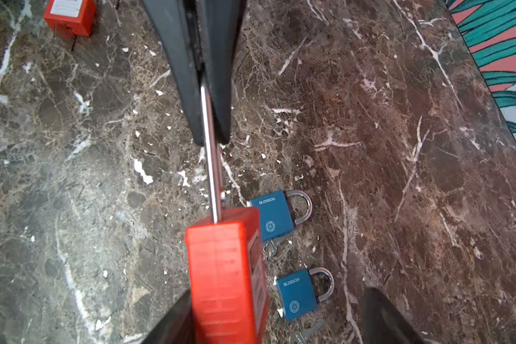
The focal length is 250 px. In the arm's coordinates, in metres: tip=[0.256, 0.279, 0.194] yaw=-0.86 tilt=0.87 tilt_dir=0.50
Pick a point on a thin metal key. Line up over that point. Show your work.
Thin metal key: pixel (298, 338)
Spot straight below the gripper: (274, 299)
Gap right in the image ≈ 0.068 m
Gap up in the image ≈ -0.054 m
Image right, in the arm's axes = (cos(yaw), sin(yaw)) = (cos(-0.86), sin(-0.86)) = (0.652, -0.758)
Image up, in the arm's axes = (-sin(yaw), cos(yaw)) = (0.758, 0.652)
Move = gap right × image right + gap up × image up = 0.068 × (0.652, -0.758) + (-0.054) × (0.758, 0.652) = (0.003, -0.087) m
New position = tip + move = (0.256, 0.279) + (0.003, -0.087) = (0.259, 0.192) m
Length of the move = √(0.003² + (-0.087)²) = 0.087 m
Lined up already (within 0.02 m)? 0.087 ≥ 0.02, so no
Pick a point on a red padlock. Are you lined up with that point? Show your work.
Red padlock: pixel (70, 12)
Spot straight below the gripper: (274, 299)
Gap right in the image ≈ -0.207 m
Gap up in the image ≈ 0.265 m
Image right, in the arm's axes = (cos(yaw), sin(yaw)) = (cos(-0.86), sin(-0.86)) = (0.652, -0.758)
Image up, in the arm's axes = (-sin(yaw), cos(yaw)) = (0.758, 0.652)
Move = gap right × image right + gap up × image up = -0.207 × (0.652, -0.758) + 0.265 × (0.758, 0.652) = (0.066, 0.330) m
New position = tip + move = (0.256, 0.279) + (0.066, 0.330) = (0.322, 0.609) m
Length of the move = √(0.066² + 0.330²) = 0.337 m
Lined up (within 0.02 m)? 0.337 ≥ 0.02, so no
